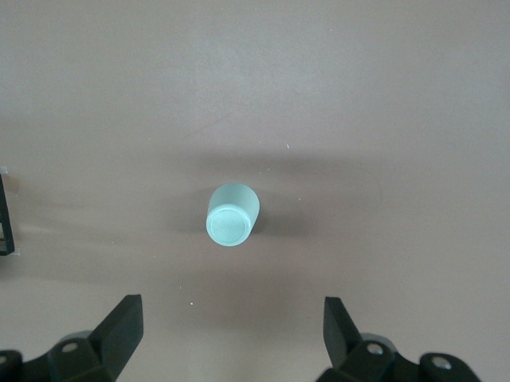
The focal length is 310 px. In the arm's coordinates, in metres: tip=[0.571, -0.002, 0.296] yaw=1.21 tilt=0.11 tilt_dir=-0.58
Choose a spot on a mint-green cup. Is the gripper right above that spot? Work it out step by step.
Mint-green cup: pixel (234, 204)
Where the gripper would land: (252, 189)
Error right in the picture ≈ -0.020 m
Error up in the picture ≈ -0.004 m
Picture right, in the arm's axes = (cos(yaw), sin(yaw)) = (cos(1.21), sin(1.21)) = (0.353, 0.936)
Picture up, in the arm's axes = (-sin(yaw), cos(yaw)) = (-0.936, 0.353)
Move = error right × picture right + error up × picture up = -0.020 × (0.353, 0.936) + (-0.004) × (-0.936, 0.353) = (-0.003, -0.020) m
New position = tip + move = (0.571, -0.002) + (-0.003, -0.020) = (0.568, -0.022) m
Distance to move = √((-0.003)² + (-0.020)²) = 0.02022 m
Lined up (within 0.02 m)? 0.02022 ≥ 0.02, so no
